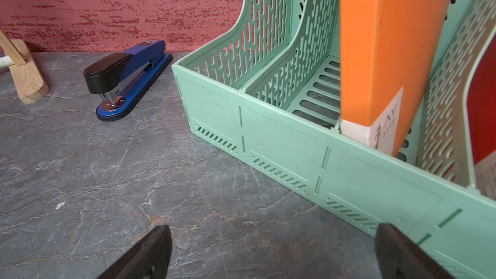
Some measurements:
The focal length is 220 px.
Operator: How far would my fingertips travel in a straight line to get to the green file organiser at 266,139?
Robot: approximately 10.2 centimeters
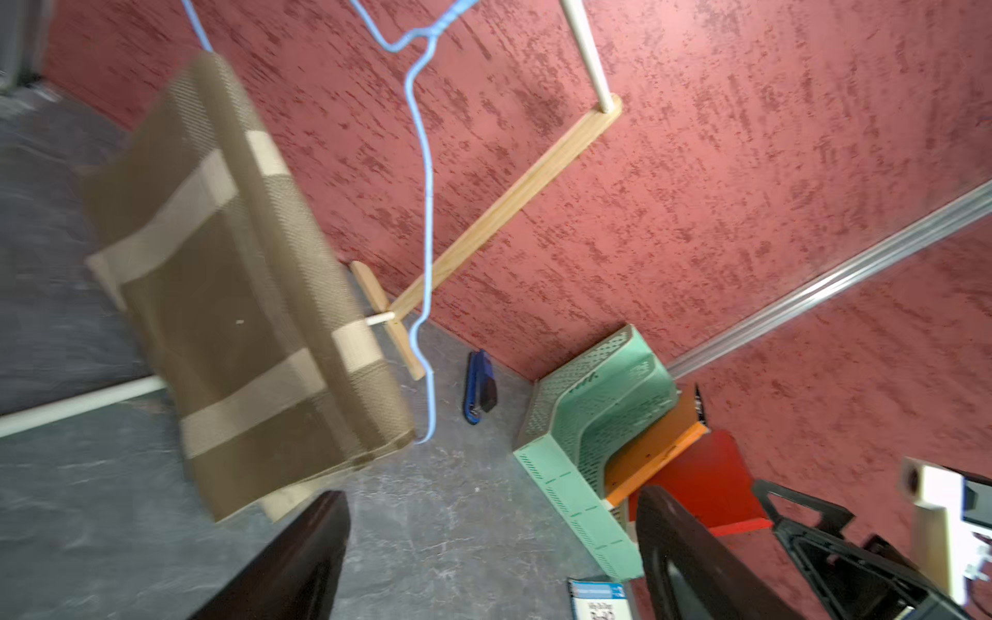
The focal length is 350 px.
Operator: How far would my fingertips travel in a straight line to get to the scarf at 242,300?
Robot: approximately 26.0 centimeters
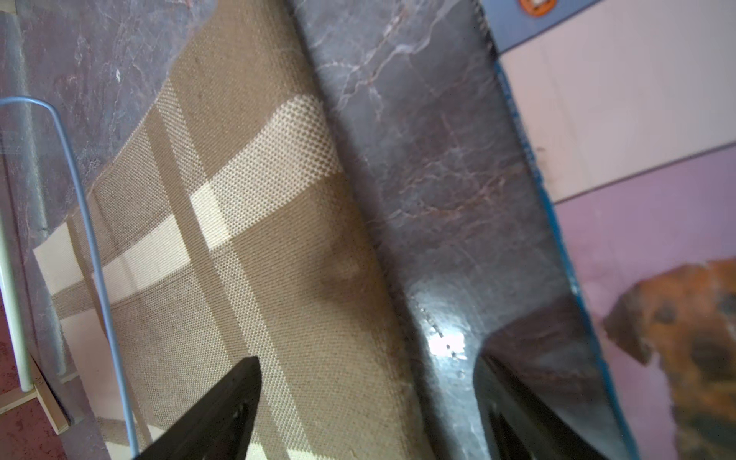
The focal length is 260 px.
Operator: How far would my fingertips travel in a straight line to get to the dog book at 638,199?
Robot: approximately 9.3 centimeters
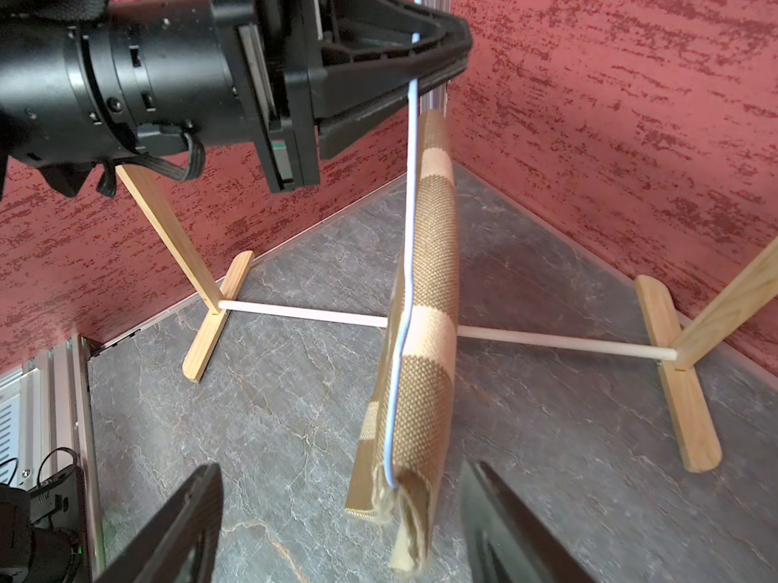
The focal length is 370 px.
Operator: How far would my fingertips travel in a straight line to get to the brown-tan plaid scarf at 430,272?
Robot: approximately 13.3 centimeters
